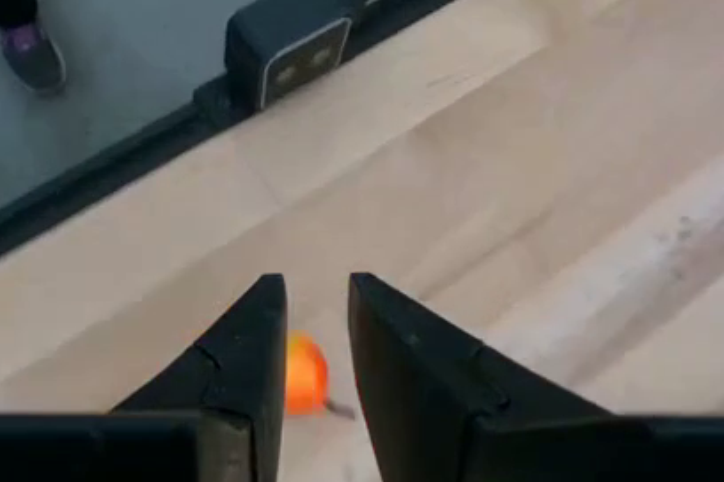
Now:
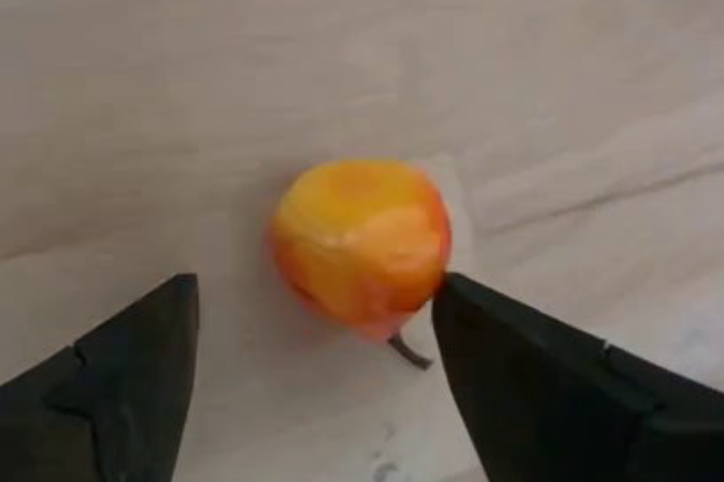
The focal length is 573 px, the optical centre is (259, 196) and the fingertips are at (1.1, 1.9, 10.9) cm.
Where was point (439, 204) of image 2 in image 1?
[312, 354]
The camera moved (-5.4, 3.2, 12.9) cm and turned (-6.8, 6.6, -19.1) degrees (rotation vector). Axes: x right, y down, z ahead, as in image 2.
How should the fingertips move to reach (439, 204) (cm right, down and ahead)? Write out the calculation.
Match in image 1: (312, 354)
Lens distortion: small
Corrected for the turn = (312, 354) rotated by (6.8, -6.6, 19.1) degrees = (204, 282)
Parallax in x = 204 − 439 = -235 px
Pixels from centre = 204 − 259 = -55 px
Depth = (focal length × move right − pixels from centre × move ahead) ÷ parallax = (573 × (-5.4) − (-55) × 12.9) ÷ (-235) = (-3094.2 − (-709.5)) ÷ (-235) = -2384.7 ÷ (-235) = 10.1 cm
Right of the camera = (x − centre x) × depth ÷ focal length = (439 − 259) × 10.1 ÷ 573 = 3.2 cm
Down from the camera = (y − centre y) × depth ÷ focal length = (204 − 196) × 10.1 ÷ 573 = 0.1 cm
From the fingertips = (right, down, depth) − fingertips = (3.2, 0.1, 10.1) − (1.1, 1.9, 10.9) = (2.1, -1.8, -0.8) cm
Between the fingers? no
